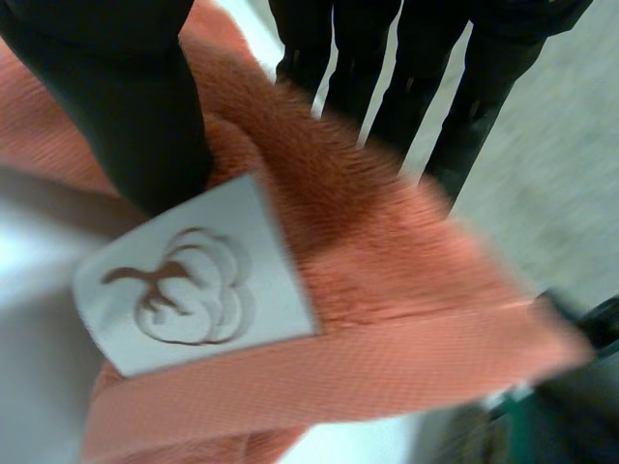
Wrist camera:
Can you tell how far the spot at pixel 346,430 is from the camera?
259 millimetres
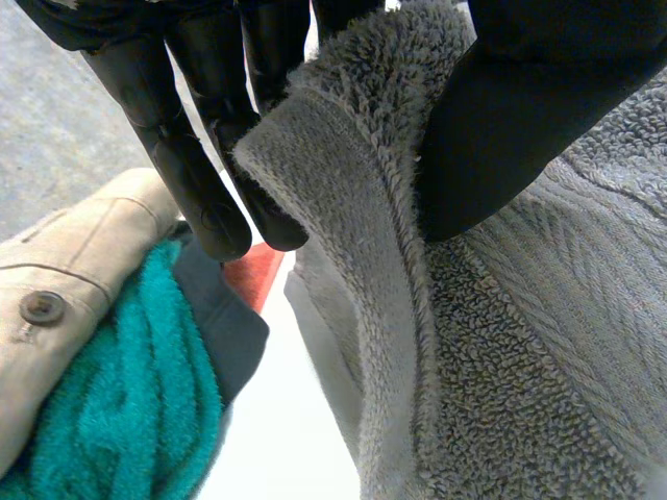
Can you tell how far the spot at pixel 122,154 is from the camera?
552 millimetres
